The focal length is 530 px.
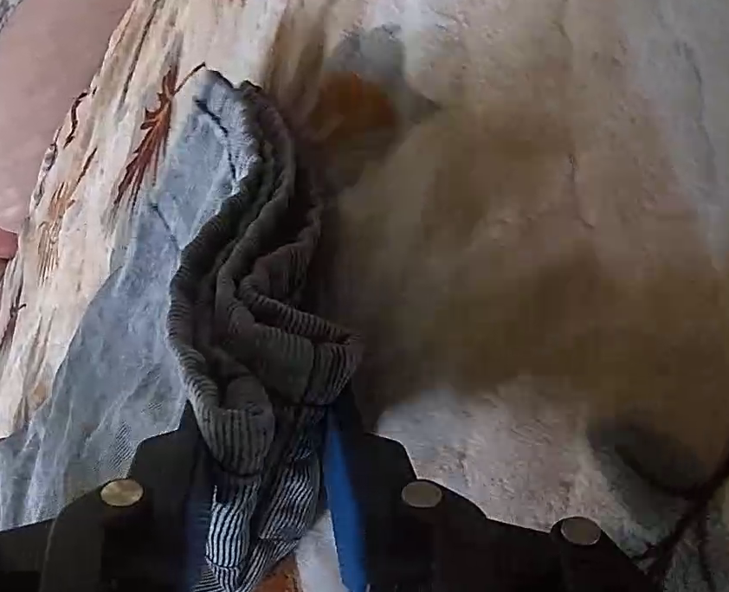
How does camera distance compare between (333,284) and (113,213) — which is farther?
(113,213)

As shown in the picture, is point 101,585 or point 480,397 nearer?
point 101,585

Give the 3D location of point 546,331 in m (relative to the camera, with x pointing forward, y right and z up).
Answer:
(0.107, 0.038, -0.008)

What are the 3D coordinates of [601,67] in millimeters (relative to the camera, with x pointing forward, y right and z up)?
(103, 55, 49)

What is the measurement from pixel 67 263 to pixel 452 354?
38.7 centimetres

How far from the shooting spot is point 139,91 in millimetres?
371

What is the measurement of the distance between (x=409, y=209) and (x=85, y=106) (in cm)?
57.4

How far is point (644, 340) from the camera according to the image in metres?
0.092

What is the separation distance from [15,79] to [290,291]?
2.282ft

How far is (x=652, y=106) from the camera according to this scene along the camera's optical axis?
0.094m

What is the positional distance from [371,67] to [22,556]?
16.2 cm

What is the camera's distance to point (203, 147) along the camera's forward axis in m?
0.192

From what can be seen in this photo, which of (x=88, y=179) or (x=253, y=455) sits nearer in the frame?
(x=253, y=455)

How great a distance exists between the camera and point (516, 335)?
0.111 meters

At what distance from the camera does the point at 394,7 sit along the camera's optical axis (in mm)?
161

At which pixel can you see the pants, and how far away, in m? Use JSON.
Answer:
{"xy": [254, 300], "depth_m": 0.124}

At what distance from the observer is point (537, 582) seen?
71 mm

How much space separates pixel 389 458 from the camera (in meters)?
0.095
